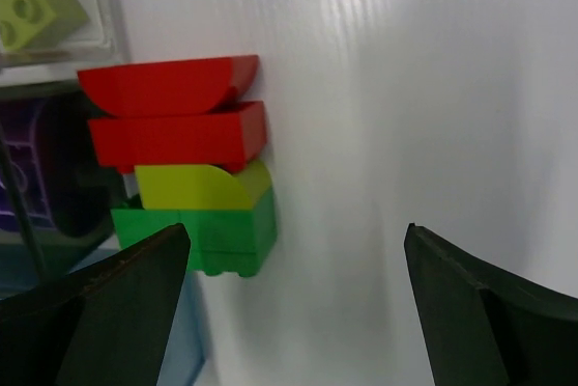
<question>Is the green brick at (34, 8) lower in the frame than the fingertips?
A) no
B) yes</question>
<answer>A) no</answer>
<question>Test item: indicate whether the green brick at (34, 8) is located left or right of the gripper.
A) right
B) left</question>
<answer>B) left</answer>
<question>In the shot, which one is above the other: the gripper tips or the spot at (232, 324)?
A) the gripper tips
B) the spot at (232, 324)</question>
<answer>A) the gripper tips</answer>
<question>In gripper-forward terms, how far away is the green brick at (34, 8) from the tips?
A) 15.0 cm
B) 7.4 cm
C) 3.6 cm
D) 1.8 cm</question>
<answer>B) 7.4 cm</answer>
